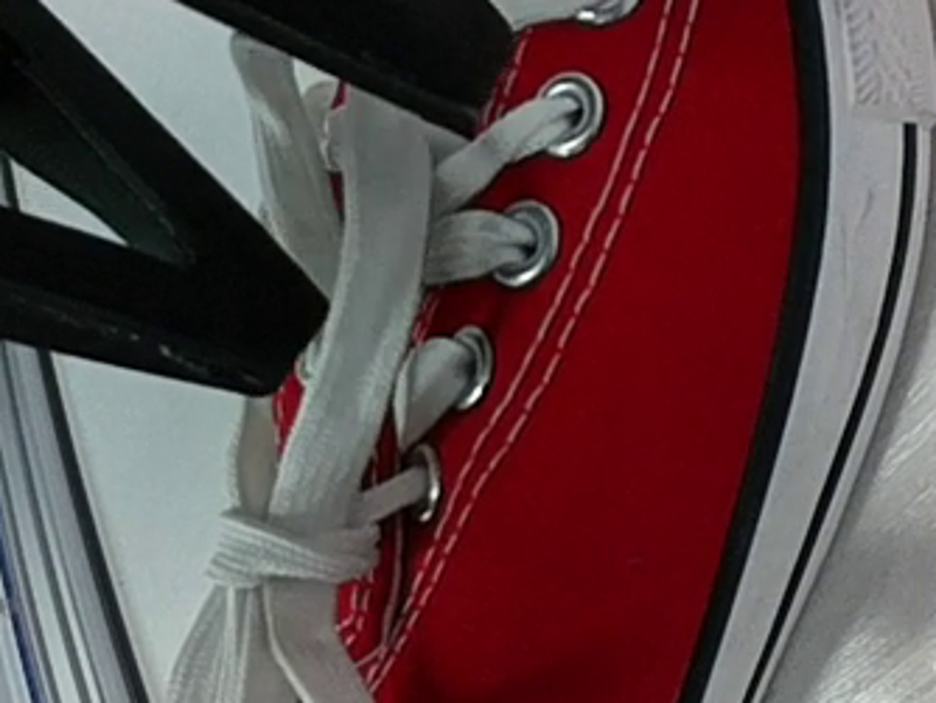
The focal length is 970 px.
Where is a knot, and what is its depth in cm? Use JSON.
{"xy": [256, 553], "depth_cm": 10.5}
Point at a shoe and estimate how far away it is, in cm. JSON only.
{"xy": [561, 455], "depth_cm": 10.3}
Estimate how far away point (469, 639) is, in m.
0.105
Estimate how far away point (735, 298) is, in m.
0.100
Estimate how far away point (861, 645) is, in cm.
11.5
